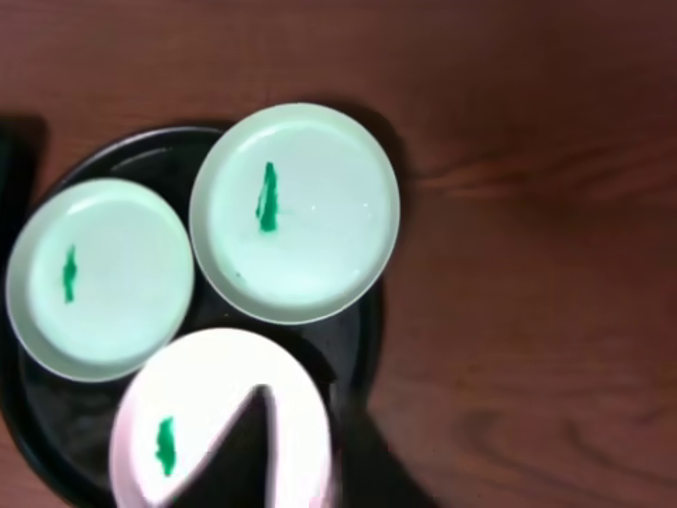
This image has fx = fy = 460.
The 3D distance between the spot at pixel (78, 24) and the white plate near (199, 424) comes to 44 cm.
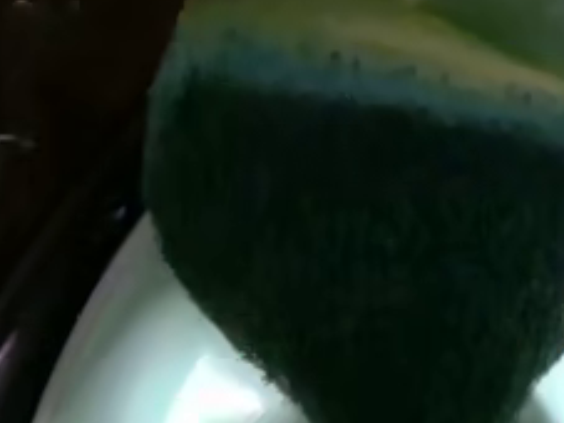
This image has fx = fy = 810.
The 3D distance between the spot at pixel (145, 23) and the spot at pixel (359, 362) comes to 5 cm.
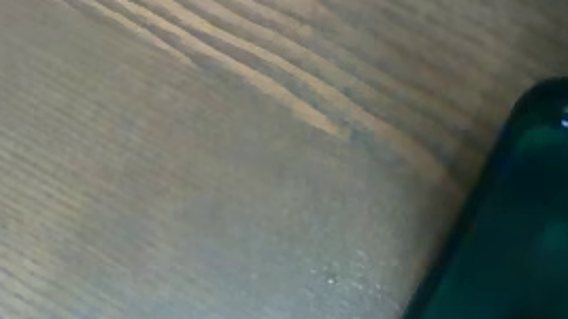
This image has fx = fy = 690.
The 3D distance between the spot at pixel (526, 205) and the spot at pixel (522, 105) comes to 5 cm.
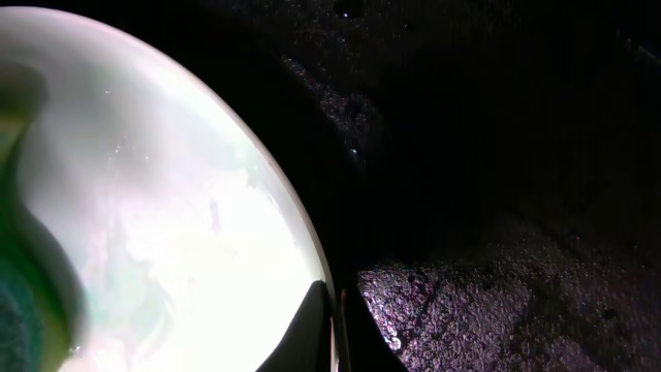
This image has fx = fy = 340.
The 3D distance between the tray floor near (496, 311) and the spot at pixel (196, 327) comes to 10 cm.
